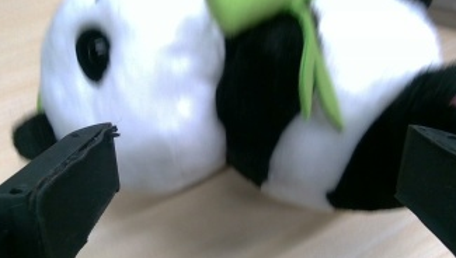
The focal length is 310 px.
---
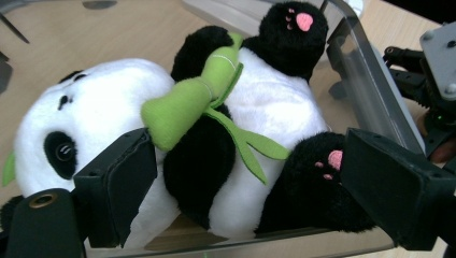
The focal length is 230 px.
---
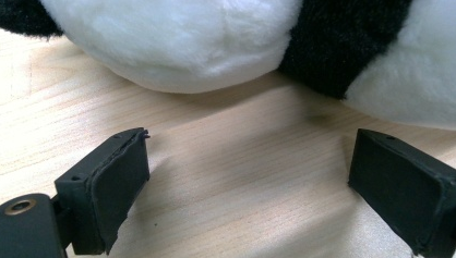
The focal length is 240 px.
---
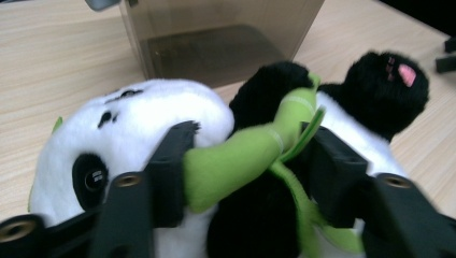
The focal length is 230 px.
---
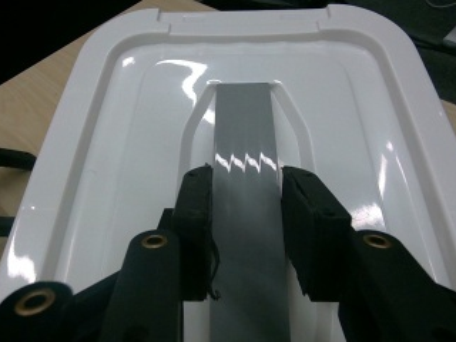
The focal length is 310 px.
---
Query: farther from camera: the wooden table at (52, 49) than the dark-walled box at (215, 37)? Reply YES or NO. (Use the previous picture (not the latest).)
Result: YES
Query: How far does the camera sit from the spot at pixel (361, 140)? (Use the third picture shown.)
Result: 3.2 in
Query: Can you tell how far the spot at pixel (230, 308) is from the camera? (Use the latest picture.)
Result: 3.4 in
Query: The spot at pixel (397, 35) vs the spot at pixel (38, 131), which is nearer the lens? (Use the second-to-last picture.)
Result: the spot at pixel (38, 131)
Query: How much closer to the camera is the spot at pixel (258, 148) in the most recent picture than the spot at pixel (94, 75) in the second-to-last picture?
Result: 6.0 in
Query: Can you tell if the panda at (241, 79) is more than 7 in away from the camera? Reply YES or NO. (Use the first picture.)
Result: NO
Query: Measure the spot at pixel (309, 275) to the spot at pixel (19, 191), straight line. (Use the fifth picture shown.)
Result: 14.7 in
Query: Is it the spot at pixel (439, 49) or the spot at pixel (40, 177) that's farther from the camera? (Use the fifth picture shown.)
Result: the spot at pixel (439, 49)
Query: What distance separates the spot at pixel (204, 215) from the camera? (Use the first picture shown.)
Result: 7.6 in
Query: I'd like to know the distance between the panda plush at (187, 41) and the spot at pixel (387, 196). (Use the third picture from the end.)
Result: 2.9 in
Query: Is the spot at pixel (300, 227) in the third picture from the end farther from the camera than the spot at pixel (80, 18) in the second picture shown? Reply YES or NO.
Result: NO
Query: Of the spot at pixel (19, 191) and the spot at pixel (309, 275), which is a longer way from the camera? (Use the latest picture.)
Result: the spot at pixel (19, 191)
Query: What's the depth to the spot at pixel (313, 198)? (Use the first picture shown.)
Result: 5.7 in
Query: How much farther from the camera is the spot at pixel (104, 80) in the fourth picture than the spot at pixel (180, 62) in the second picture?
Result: 4.0 in
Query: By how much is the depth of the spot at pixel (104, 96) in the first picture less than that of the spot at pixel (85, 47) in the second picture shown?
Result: 6.1 in
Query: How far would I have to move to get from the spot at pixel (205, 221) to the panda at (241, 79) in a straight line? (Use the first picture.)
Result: 4.0 in
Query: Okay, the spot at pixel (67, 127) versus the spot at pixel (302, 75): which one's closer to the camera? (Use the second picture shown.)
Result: the spot at pixel (67, 127)
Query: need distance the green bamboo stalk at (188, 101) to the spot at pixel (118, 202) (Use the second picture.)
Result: 2.5 in
